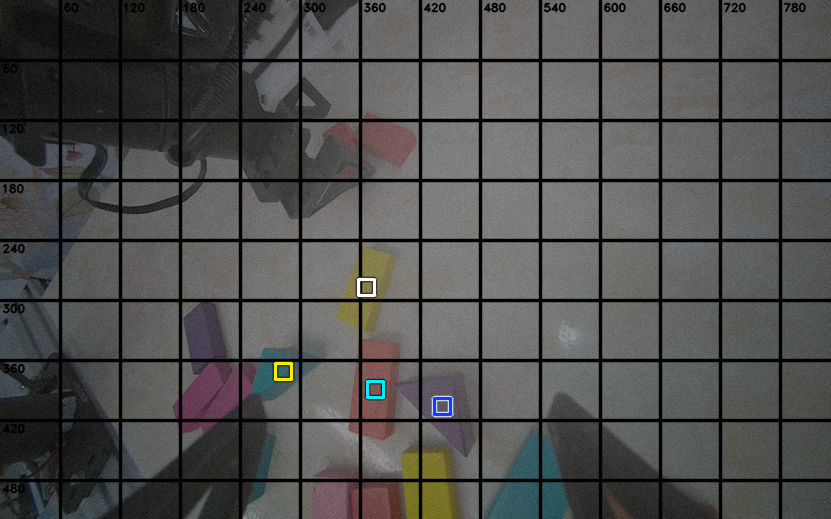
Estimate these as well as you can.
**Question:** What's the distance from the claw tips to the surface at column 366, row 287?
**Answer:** The surface at column 366, row 287 is 14.6 centimetres away.

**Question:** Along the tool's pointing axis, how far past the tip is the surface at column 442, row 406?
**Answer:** Close to 5.5 centimetres.

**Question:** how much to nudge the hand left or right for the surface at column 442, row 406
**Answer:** 2.1 centimetres to the right to line up with the surface at column 442, row 406.

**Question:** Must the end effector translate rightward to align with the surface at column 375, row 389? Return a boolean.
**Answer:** false

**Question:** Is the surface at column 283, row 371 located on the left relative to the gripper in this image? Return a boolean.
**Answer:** true

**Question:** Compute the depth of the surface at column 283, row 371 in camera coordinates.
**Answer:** Around 22.9 centimetres.

